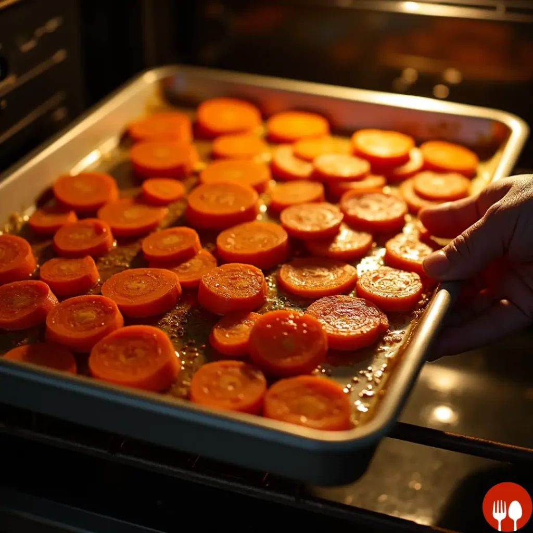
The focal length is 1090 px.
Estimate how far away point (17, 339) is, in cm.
52.1
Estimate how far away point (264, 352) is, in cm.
49.5
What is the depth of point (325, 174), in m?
0.64
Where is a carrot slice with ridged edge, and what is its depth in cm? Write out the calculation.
Location: (135, 359)
Edges: (89, 355), (180, 363)
Span in pixels = sqrt((180 - 89)^2 + (363 - 355)^2) = 91 px
True span ≈ 4.1 cm
Distance = focal length * true span / span in pixels = 1090 * 4.1 / 91 = 49.1 cm
